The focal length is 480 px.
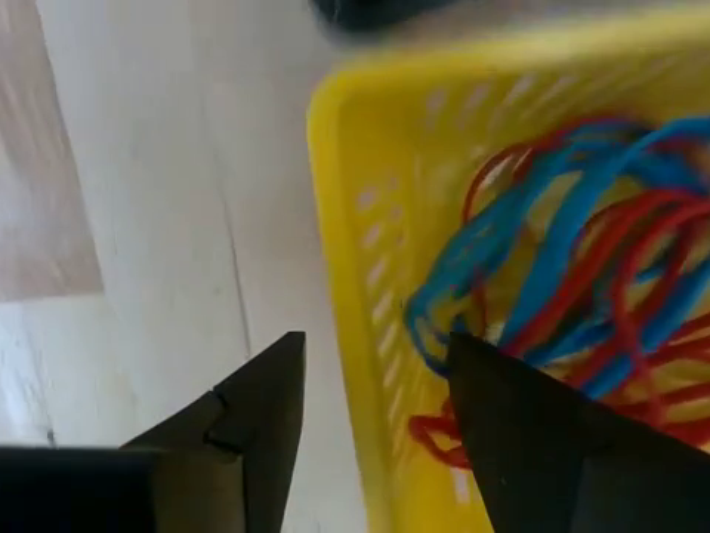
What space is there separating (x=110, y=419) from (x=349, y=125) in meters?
0.135

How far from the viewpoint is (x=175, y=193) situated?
137 mm

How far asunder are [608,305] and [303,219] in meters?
0.080

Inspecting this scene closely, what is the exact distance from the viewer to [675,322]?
11.5 cm

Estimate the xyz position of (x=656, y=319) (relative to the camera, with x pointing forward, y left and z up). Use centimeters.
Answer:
(11.5, -7.0, -1.2)

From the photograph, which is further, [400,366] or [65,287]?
[65,287]

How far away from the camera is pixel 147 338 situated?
0.148 metres

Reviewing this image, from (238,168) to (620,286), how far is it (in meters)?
0.101

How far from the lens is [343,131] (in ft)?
0.249

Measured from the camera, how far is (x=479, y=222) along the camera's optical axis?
11.8 centimetres

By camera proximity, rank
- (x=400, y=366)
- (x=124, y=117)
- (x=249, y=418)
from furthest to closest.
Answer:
(x=124, y=117) > (x=400, y=366) > (x=249, y=418)

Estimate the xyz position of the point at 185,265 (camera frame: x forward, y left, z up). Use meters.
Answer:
(0.141, 0.051, 0.000)

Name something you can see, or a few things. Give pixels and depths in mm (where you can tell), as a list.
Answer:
- yellow basket [361, 296]: 80 mm
- rubber bands [613, 282]

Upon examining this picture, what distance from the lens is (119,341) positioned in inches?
5.89

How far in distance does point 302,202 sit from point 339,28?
45 mm

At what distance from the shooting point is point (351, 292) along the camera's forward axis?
3.10 inches

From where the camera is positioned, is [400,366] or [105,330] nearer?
[400,366]

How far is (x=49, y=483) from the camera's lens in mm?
34
